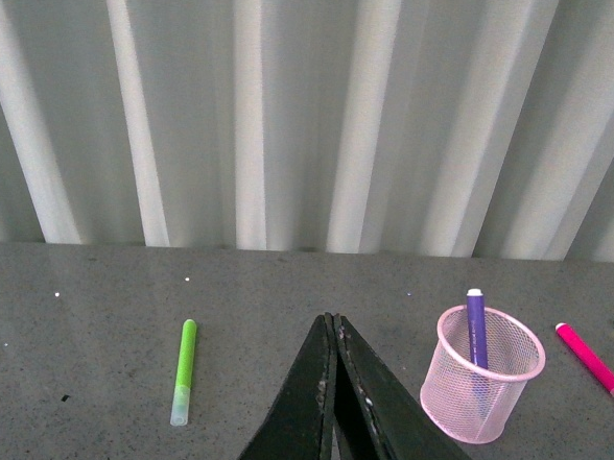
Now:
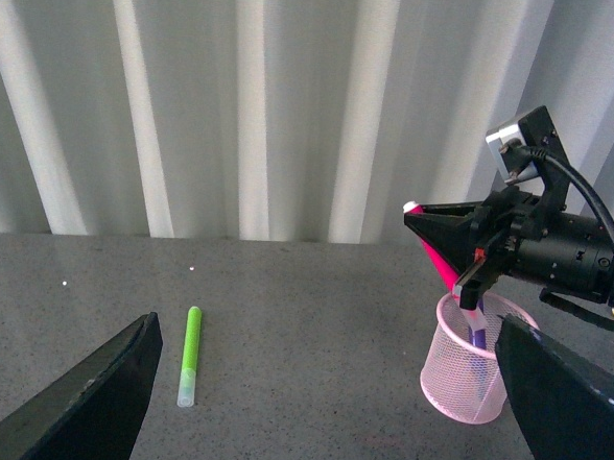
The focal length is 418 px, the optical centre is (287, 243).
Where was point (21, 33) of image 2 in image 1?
[13, 40]
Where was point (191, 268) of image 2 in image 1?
[187, 279]
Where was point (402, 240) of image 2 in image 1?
[401, 250]
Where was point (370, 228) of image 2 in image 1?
[369, 238]
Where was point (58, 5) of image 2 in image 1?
[52, 12]
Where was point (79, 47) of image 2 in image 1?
[73, 54]
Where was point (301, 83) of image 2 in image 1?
[299, 92]
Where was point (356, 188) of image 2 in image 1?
[355, 197]
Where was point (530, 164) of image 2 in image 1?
moved
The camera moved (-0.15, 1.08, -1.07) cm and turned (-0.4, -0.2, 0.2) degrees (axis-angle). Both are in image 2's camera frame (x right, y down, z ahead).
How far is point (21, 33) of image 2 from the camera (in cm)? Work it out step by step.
Match in image 1: (13, 40)
Lens distortion: small
With the camera's turn undone = (13, 40) rotated by (0.4, 0.2, -0.2) degrees = (13, 38)
Shift in x = 13 - 21 = -8 px, too small to triangulate
Depth: about 49.7 cm
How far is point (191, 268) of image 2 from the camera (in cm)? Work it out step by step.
Match in image 1: (187, 279)
Lens distortion: small
With the camera's turn undone = (187, 279) rotated by (0.4, 0.2, -0.2) degrees = (189, 276)
Shift in y = 276 - 268 = 8 px, too small to triangulate
Depth: about 59.9 cm
